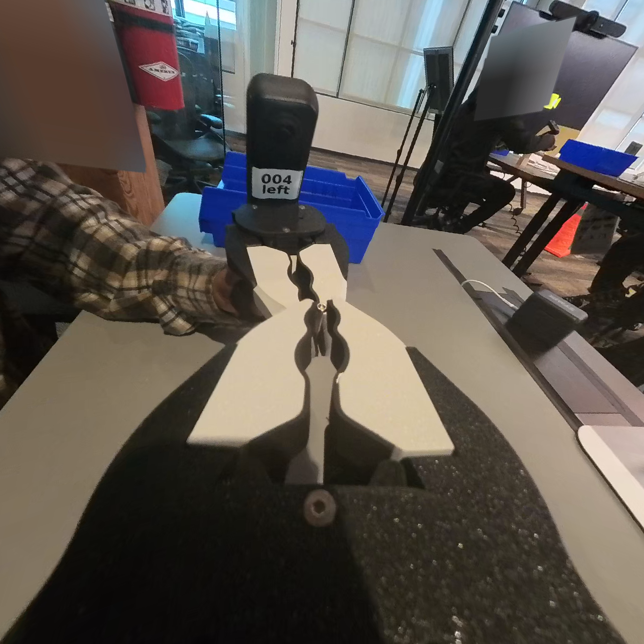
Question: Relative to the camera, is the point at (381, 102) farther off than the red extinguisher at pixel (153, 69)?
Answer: Yes.

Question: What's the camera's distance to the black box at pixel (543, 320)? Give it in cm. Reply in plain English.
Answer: Estimated at 43.3 cm.

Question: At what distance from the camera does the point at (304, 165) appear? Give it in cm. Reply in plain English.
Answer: I'd say 20.8 cm.

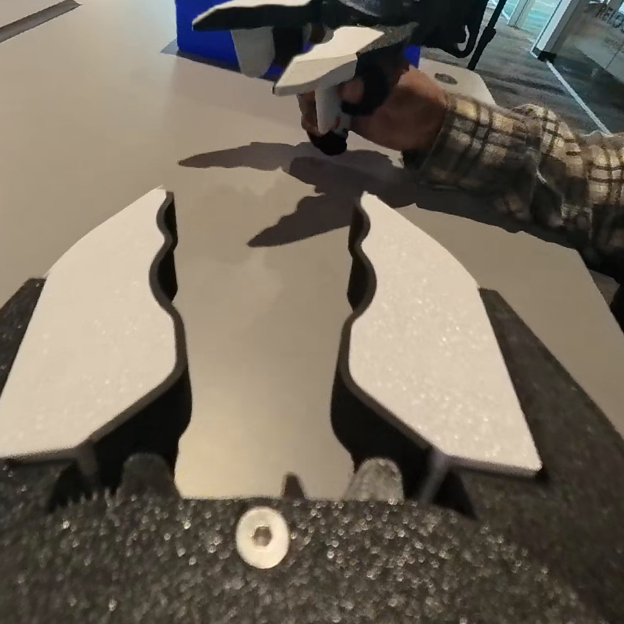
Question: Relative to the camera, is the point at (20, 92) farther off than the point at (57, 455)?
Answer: Yes.

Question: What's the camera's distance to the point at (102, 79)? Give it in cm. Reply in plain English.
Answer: Estimated at 39.5 cm.

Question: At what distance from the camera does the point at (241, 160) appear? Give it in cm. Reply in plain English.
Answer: I'd say 36.1 cm.

